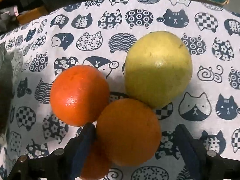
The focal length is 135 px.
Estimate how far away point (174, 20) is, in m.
0.175
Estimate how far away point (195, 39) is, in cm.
17.0
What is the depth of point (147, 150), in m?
0.102
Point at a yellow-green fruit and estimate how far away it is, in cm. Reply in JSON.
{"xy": [158, 68], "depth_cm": 10.8}
